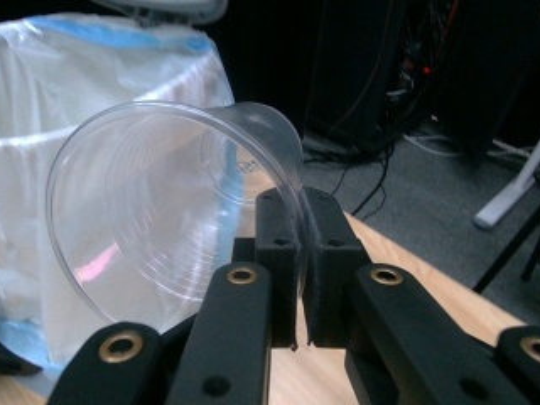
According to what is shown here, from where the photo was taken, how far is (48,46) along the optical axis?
30.2cm

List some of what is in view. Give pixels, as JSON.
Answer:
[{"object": "clear cup", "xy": [178, 210]}]

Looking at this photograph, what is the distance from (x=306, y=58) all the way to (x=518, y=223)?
1049 millimetres

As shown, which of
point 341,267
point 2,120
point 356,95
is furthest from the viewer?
point 356,95

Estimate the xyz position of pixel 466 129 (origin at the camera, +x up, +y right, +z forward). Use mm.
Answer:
(322, 860, 1635)

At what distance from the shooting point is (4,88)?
0.951 feet

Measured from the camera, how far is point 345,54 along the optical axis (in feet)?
4.588

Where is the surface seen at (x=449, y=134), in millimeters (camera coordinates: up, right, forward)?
(330, 865, 1797)

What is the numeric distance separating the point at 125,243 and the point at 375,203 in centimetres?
142.5

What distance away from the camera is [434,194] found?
5.162 feet

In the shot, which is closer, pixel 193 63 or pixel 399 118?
pixel 193 63

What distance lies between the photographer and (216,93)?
0.258m

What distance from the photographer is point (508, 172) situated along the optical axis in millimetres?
1734

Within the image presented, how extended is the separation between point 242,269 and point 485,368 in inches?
1.69

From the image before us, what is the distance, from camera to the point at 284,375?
330mm

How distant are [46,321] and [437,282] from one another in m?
0.390

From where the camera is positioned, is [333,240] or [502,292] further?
[502,292]

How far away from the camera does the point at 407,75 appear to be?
1.756 meters
